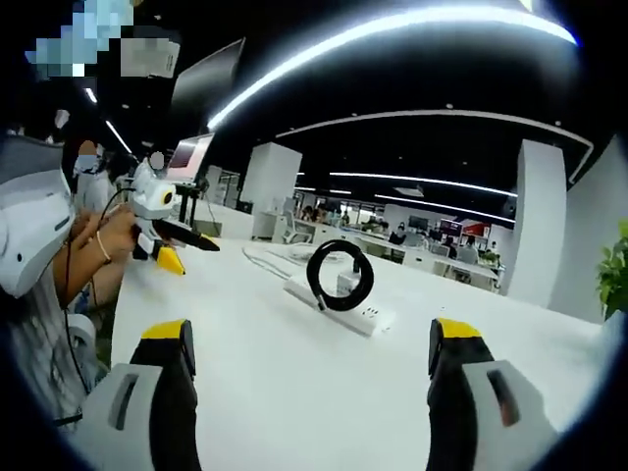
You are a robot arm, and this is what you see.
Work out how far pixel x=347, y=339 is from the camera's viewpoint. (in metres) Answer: I'd say 0.261 metres.
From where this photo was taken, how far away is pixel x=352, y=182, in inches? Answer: The depth is 207.1 inches.
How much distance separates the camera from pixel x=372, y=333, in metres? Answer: 0.264 metres from the camera.
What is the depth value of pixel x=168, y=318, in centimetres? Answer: Estimated at 19.4 centimetres.
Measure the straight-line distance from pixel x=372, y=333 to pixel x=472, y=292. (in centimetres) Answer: They're about 69.4 centimetres apart.
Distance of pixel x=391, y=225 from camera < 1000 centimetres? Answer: Yes.
